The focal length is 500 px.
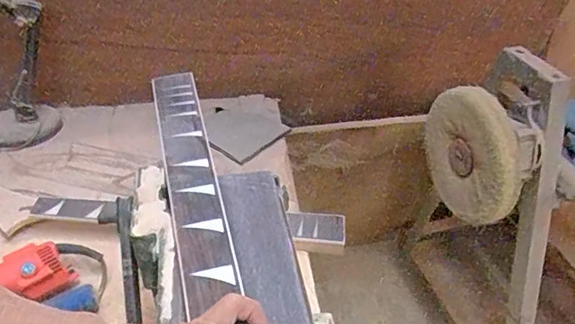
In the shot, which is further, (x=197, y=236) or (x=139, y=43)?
(x=139, y=43)

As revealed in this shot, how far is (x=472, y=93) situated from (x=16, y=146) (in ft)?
2.902

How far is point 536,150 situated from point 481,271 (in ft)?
2.599

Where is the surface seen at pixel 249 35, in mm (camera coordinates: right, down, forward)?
(-79, -263, 1046)

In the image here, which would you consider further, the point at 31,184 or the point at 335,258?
the point at 335,258

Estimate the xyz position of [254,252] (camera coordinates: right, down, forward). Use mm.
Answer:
(-30, 82, 452)

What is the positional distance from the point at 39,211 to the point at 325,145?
2.055 ft

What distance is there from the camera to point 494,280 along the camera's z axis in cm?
159.0

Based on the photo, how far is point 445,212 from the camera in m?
1.576

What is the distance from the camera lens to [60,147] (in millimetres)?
1015

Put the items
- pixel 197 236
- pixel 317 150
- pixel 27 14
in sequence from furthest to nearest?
pixel 317 150 → pixel 27 14 → pixel 197 236

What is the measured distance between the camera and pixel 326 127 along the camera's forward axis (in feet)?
3.766

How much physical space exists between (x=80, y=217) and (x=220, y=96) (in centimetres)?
44.5

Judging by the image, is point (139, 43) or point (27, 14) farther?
point (139, 43)

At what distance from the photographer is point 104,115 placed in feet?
3.715

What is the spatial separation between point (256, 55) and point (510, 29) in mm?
808

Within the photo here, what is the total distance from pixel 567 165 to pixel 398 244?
69.6 centimetres

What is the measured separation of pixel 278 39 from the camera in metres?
1.069

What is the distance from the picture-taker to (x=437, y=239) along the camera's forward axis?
1684 millimetres

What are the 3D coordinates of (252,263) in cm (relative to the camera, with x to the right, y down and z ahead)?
(-3.1, 9.0, 44.2)

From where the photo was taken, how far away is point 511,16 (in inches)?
54.42

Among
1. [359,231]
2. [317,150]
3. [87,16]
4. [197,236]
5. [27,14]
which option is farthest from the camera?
[359,231]

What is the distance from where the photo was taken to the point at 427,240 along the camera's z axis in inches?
64.92
